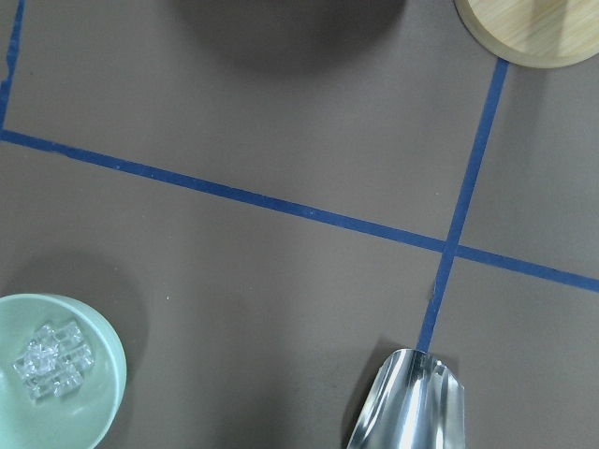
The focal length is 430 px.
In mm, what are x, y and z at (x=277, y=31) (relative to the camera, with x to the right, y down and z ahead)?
(-19, -158, 357)

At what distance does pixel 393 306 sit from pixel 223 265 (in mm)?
148

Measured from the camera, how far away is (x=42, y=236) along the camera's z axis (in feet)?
1.23

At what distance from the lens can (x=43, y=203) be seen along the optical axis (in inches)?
14.75

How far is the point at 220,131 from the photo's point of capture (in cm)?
36.3

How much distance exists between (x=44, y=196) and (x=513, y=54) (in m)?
0.41

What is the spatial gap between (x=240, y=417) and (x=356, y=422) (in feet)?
0.33

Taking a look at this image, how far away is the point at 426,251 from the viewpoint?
1.179 feet

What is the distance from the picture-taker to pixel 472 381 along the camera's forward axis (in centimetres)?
36.3

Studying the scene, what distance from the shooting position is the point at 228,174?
1.197ft

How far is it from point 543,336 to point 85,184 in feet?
1.33

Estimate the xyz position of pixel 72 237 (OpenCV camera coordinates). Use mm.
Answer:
(-198, 12, 375)

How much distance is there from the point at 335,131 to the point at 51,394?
0.33m

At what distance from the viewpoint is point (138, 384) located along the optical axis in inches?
14.89

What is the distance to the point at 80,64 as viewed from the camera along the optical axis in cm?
36.7

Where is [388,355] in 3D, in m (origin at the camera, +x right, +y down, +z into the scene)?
(0.074, 0.112, 0.366)

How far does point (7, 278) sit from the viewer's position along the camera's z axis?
1.246ft

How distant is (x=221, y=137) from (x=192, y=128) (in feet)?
0.09
